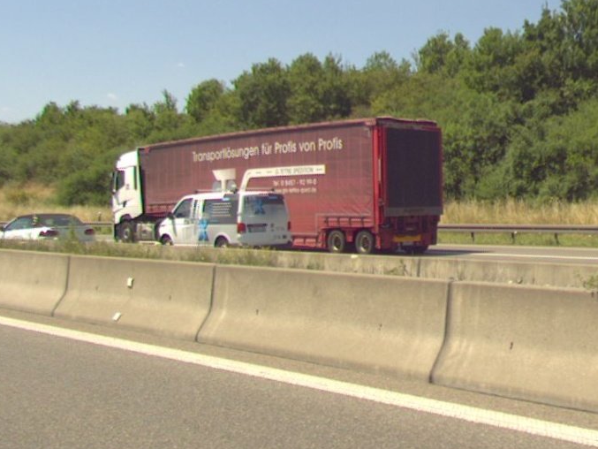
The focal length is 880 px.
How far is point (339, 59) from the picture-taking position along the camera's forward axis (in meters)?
68.2

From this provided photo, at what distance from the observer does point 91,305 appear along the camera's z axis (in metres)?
12.1

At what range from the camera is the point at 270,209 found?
24.6 meters

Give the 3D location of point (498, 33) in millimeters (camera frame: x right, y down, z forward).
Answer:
(12115, -11355, 52326)

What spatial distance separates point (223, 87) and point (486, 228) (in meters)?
48.5

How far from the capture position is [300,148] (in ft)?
95.0

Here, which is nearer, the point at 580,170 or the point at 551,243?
the point at 551,243

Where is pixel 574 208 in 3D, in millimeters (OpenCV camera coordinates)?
(12518, -714, 38740)

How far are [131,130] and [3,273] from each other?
70671 mm

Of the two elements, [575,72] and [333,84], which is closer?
[575,72]

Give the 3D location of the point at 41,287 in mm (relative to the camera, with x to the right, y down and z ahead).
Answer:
(-3477, 837, 13233)

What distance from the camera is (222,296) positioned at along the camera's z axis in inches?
386

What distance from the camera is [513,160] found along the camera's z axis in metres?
41.5

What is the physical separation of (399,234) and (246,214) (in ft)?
14.5

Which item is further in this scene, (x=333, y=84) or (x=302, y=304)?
(x=333, y=84)

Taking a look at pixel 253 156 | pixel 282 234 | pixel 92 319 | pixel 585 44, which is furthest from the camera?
pixel 585 44

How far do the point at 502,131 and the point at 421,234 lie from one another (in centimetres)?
2025

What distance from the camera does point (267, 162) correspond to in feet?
99.7

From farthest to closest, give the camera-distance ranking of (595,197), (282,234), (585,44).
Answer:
(585,44)
(595,197)
(282,234)

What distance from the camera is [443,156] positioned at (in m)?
26.5

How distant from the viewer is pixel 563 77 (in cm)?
4754

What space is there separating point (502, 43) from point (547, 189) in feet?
48.0

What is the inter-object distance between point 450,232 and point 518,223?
9.41 m
